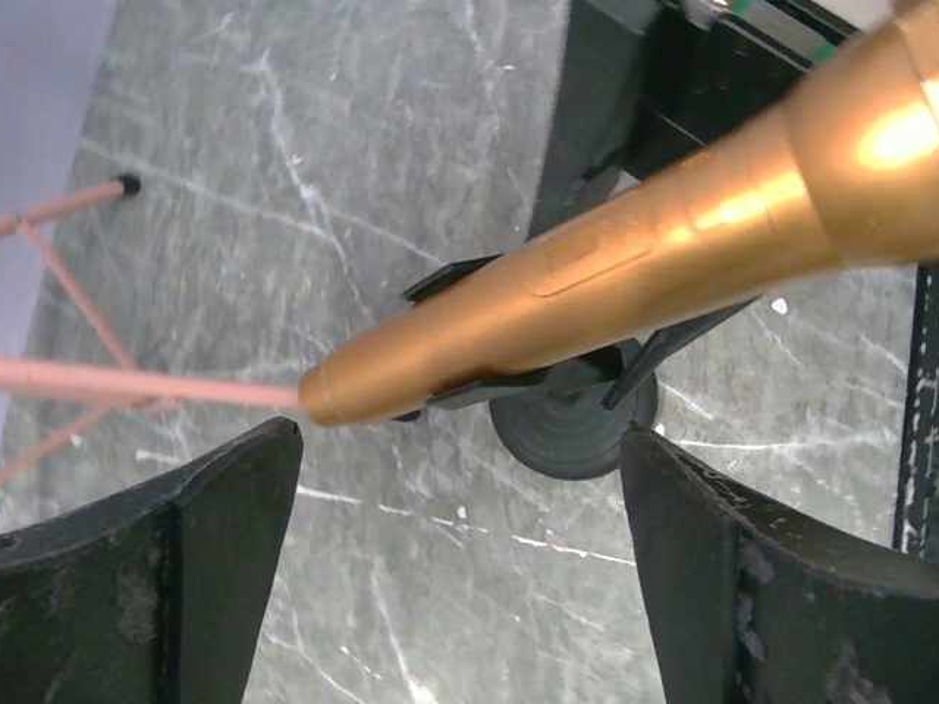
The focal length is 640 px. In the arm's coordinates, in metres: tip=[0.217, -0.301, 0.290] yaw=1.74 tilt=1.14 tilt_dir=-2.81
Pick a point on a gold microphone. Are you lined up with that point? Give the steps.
Gold microphone: at (923, 154)
Going straight down, the gripper lands at: (612, 475)
Error right in the image ≈ 0.092 m
Error up in the image ≈ 0.040 m
Image right, in the arm's axes = (cos(yaw), sin(yaw)) = (cos(1.74), sin(1.74)) = (-0.168, 0.986)
Image up, in the arm's axes = (-sin(yaw), cos(yaw)) = (-0.986, -0.168)
Move = error right × image right + error up × image up = 0.092 × (-0.168, 0.986) + 0.040 × (-0.986, -0.168) = (-0.055, 0.084) m
Goal = tip + move = (0.217, -0.301) + (-0.055, 0.084) = (0.162, -0.217) m
Length of the move = √((-0.055)² + 0.084²) = 0.100 m
Lined up (within 0.02 m)? 0.100 ≥ 0.02, so no
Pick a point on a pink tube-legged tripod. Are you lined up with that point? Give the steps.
Pink tube-legged tripod: at (121, 387)
Going straight down, the gripper lands at: (612, 475)
Error right in the image ≈ -0.244 m
Error up in the image ≈ 0.041 m
Image right, in the arm's axes = (cos(yaw), sin(yaw)) = (cos(1.74), sin(1.74)) = (-0.168, 0.986)
Image up, in the arm's axes = (-sin(yaw), cos(yaw)) = (-0.986, -0.168)
Move = error right × image right + error up × image up = -0.244 × (-0.168, 0.986) + 0.041 × (-0.986, -0.168) = (0.001, -0.247) m
Goal = tip + move = (0.217, -0.301) + (0.001, -0.247) = (0.218, -0.548) m
Length of the move = √(0.001² + (-0.247)²) = 0.247 m
Lined up (within 0.02 m)? 0.247 ≥ 0.02, so no
